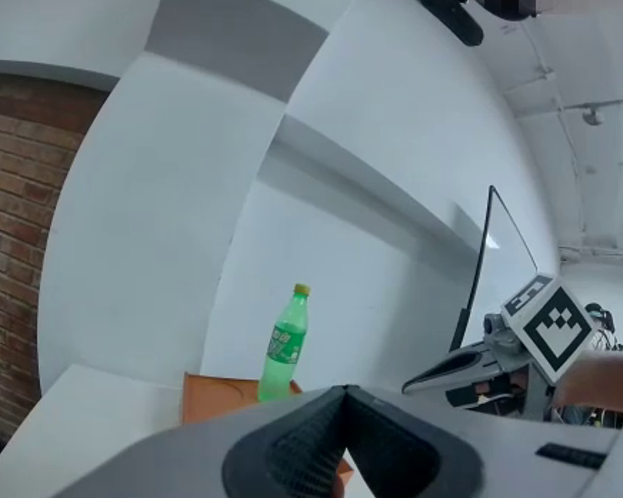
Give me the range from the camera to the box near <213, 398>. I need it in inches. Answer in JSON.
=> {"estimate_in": 12.3}
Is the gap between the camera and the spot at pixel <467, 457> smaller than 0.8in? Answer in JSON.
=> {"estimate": false}
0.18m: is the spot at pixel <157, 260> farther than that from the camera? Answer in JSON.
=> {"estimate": true}
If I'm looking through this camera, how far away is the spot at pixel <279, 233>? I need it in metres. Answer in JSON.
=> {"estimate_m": 0.701}
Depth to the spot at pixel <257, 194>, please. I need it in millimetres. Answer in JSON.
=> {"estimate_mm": 675}
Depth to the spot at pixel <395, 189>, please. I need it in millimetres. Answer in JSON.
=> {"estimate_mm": 737}
